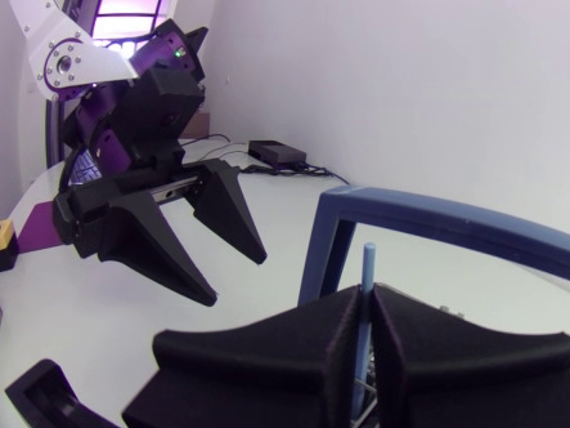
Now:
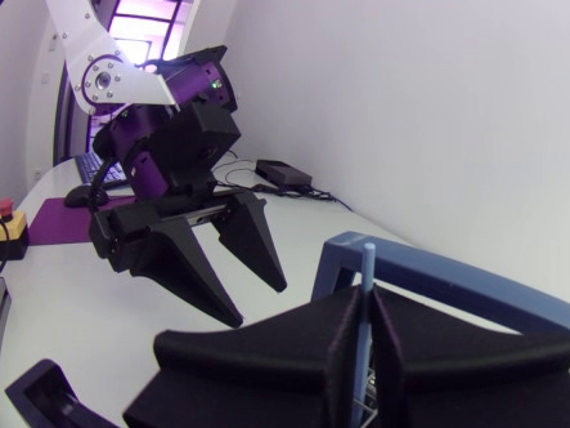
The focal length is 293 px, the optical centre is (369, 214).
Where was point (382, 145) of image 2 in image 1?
[377, 114]
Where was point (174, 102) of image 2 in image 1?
[136, 75]
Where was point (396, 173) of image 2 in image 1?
[393, 142]
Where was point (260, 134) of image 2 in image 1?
[253, 117]
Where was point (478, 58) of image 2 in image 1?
[470, 18]
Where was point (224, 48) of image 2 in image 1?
[205, 29]
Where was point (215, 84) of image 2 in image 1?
[178, 52]
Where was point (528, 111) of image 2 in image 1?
[527, 69]
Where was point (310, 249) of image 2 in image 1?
[307, 227]
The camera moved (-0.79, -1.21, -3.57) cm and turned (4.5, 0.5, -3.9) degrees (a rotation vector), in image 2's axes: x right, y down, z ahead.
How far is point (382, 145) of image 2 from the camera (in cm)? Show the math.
Match in image 1: (377, 114)
Lens distortion: small
With the camera's turn undone = (377, 114) rotated by (-4.5, -0.5, 3.9) degrees = (380, 140)
Shift in y = 140 - 145 = -5 px, too small to triangulate
Estimated depth ≈ 85.3 cm
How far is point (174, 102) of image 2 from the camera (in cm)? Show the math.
Match in image 1: (136, 75)
Lens distortion: too large to triangulate
Estimated depth ≈ 18.1 cm
